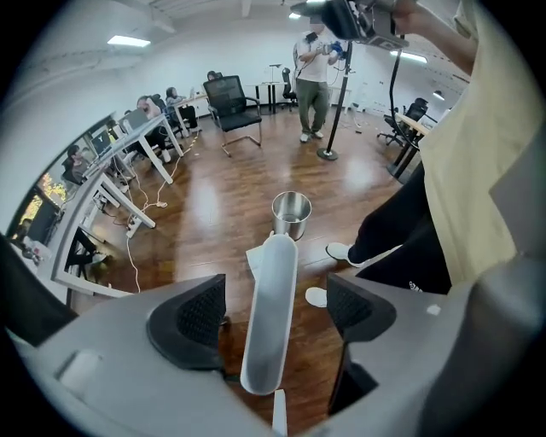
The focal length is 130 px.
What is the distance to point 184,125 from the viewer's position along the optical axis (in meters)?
2.189

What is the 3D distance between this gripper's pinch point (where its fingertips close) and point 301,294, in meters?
0.782

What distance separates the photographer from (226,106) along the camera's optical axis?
50.26 inches

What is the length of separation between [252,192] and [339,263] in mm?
941

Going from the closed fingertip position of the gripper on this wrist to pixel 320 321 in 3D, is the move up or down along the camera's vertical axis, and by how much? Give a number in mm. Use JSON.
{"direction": "down", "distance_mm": 601}

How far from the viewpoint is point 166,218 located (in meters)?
1.056

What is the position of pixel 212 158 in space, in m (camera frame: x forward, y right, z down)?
(1.579, -0.849, -0.768)

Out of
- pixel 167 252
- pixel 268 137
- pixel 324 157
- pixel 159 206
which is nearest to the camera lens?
pixel 167 252

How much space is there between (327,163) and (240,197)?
3.642ft

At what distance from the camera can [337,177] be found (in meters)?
1.315

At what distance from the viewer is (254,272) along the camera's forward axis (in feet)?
2.468

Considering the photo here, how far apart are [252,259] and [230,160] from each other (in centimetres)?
126.5

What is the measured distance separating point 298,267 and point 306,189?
2.416 ft

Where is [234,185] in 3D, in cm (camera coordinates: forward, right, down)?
(125.6, -41.5, -29.3)

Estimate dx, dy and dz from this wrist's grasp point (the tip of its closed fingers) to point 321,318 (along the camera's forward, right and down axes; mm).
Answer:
(528, 275, 588)

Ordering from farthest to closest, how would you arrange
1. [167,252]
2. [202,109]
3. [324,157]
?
[202,109] > [324,157] > [167,252]

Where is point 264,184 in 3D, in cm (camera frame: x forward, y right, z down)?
(125.4, -10.1, -29.5)

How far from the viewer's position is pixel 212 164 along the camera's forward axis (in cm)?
149.8

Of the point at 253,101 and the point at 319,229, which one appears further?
the point at 253,101

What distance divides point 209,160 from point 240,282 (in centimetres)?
155.0

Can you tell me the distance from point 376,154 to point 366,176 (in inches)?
30.81

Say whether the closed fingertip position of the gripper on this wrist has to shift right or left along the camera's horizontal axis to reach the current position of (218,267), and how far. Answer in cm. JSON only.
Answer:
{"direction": "left", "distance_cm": 39.9}

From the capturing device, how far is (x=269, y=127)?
2103 mm

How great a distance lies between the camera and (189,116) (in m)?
2.018

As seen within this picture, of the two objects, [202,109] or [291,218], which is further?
[202,109]

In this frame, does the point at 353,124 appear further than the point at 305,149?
Yes

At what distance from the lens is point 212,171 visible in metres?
1.414
